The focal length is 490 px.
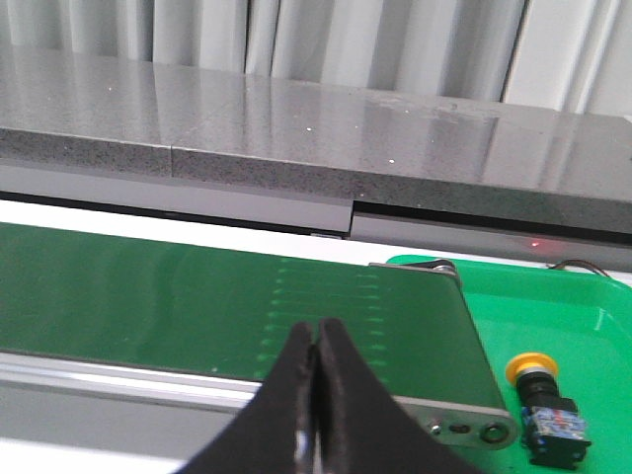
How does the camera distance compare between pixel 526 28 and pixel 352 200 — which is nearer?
pixel 352 200

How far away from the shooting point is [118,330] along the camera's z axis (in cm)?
30.6

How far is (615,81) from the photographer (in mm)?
1090

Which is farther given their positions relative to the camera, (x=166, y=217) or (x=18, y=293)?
(x=166, y=217)

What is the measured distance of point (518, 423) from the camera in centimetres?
35.6

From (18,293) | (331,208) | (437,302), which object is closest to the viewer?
(18,293)

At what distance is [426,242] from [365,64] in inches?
23.27

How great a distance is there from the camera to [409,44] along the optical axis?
107.3 centimetres

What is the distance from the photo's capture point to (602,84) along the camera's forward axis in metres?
1.093

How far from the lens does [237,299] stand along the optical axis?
34.9cm

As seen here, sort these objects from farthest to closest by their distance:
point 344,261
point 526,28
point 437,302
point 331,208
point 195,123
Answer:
point 526,28 > point 195,123 > point 331,208 > point 344,261 > point 437,302

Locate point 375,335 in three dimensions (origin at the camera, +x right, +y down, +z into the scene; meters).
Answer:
(0.043, 0.074, 0.330)

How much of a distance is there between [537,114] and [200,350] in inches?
38.21

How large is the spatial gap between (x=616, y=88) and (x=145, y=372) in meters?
1.191

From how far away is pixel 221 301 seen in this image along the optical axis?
0.344 metres

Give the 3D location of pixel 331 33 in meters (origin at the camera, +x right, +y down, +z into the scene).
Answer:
(0.041, -0.426, 1.080)

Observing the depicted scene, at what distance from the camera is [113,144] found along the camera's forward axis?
56.8 centimetres

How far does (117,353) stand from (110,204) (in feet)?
1.207

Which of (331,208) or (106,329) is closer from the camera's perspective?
(106,329)

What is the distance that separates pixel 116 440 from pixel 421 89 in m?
0.974

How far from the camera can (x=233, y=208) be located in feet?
1.982

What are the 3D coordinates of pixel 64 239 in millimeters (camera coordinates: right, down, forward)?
(-202, 11, 398)

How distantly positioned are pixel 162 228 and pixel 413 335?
362 millimetres
